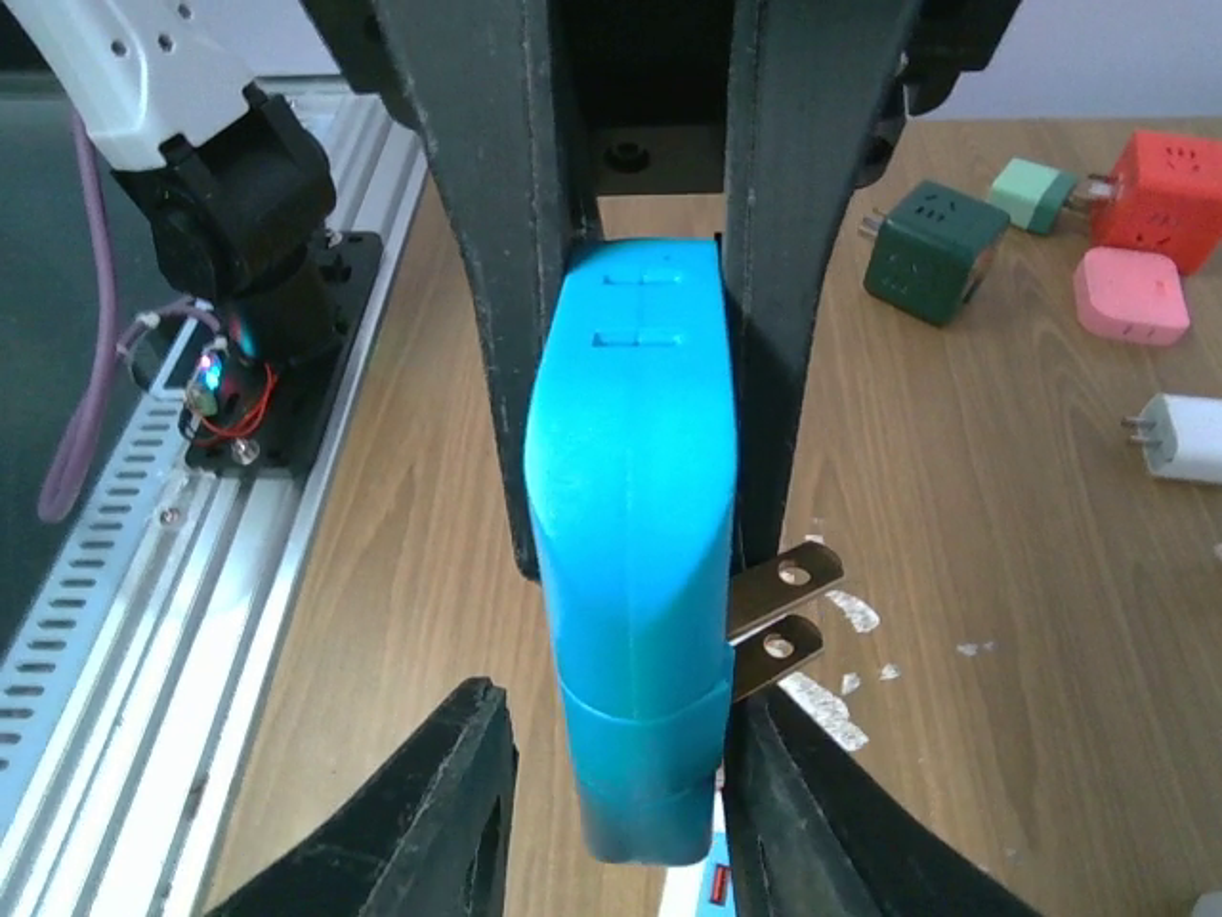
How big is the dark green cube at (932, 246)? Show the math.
Actual span: about 7.3 cm
Endpoints: (901, 310), (960, 192)
Span in pixels = sqrt((960 - 901)^2 + (310 - 192)^2) = 132 px
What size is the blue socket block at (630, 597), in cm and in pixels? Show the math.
Actual span: about 7.2 cm
Endpoints: (630, 241), (630, 862)
Span in pixels = 862 - 241 = 621 px
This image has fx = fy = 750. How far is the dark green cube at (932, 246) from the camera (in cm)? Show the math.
Distance from the camera = focal length * actual span / span in pixels = 750 * 7.3 / 132 = 41.5 cm
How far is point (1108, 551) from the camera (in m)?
0.364
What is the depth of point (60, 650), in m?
0.355
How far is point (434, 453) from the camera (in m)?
0.414
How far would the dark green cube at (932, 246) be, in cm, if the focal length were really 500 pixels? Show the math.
Distance from the camera = focal length * actual span / span in pixels = 500 * 7.3 / 132 = 27.7 cm
